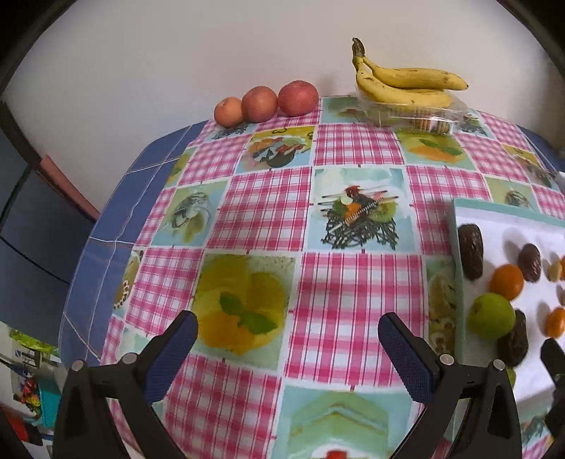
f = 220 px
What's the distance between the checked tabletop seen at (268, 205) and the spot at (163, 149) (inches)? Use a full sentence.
The distance of the checked tabletop seen at (268, 205) from the spot at (163, 149) is about 17.6in.
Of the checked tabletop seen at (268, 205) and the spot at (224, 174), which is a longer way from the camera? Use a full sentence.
Comparing how far the checked tabletop seen at (268, 205) and the spot at (224, 174) are from the camera, the farther is the spot at (224, 174).
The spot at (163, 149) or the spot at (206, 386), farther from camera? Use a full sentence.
Of the spot at (163, 149) and the spot at (206, 386), the one with the larger depth is the spot at (163, 149).
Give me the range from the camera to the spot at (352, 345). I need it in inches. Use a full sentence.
The spot at (352, 345) lies at roughly 6.7in from the camera.
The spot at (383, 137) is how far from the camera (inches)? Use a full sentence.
Seen from the camera, the spot at (383, 137) lies at a depth of 11.0in.
